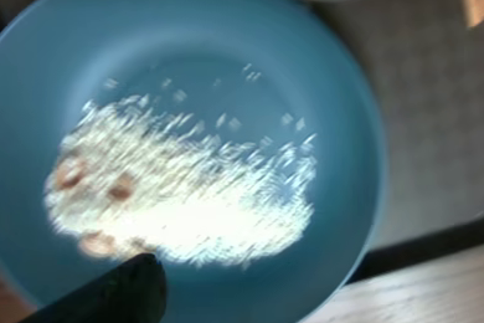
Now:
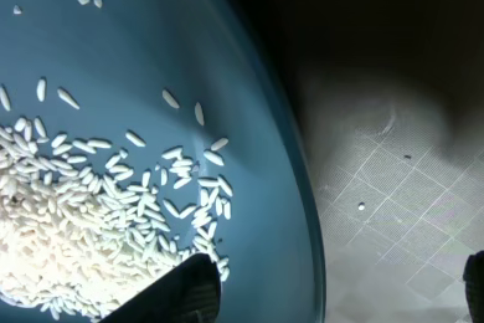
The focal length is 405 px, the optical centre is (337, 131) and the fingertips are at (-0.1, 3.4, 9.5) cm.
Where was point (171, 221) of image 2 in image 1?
[279, 187]
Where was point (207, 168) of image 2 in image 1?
[304, 150]
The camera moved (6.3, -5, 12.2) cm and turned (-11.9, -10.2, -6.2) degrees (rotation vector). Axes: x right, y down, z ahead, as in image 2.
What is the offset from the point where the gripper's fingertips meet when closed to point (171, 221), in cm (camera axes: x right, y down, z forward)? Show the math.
Same point in image 1: (279, 187)
Lens distortion: small
With the camera's turn undone = (279, 187) rotated by (11.9, 10.2, 6.2) degrees = (351, 100)
Parallax in x = 351 - 171 = 180 px
Pixels from centre = 351 - 337 = 14 px
Depth = (focal length * move right - pixels from centre * move ahead) / parallax = (405 * 6.3 - 14 * 12.2) / 180 = (2551.5 - 170.8) / 180 = 2380.7 / 180 = 13.2 cm
Right of the camera = (x - centre x) * depth / focal length = (171 - 337) * 13.2 / 405 = -5.4 cm
Down from the camera = (y - centre y) * depth / focal length = (221 - 131) * 13.2 / 405 = 2.9 cm
From the fingertips = (right, down, depth) - fingertips = (-5.4, 2.9, 13.2) - (-0.1, 3.4, 9.5) = (-5.3, -0.5, 3.7) cm
Between the fingers? no
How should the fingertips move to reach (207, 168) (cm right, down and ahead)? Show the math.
Same point in image 1: (304, 150)
Lens distortion: small
With the camera's turn undone = (304, 150) rotated by (11.9, 10.2, 6.2) degrees = (379, 65)
Parallax in x = 379 - 207 = 172 px
Pixels from centre = 379 - 337 = 42 px
Depth = (focal length * move right - pixels from centre * move ahead) / parallax = (405 * 6.3 - 42 * 12.2) / 172 = (2551.5 - 512.4) / 172 = 2039.1 / 172 = 11.9 cm
Right of the camera = (x - centre x) * depth / focal length = (207 - 337) * 11.9 / 405 = -3.8 cm
Down from the camera = (y - centre y) * depth / focal length = (168 - 131) * 11.9 / 405 = 1.1 cm
From the fingertips = (right, down, depth) - fingertips = (-3.8, 1.1, 11.9) - (-0.1, 3.4, 9.5) = (-3.7, -2.3, 2.4) cm
Between the fingers? no
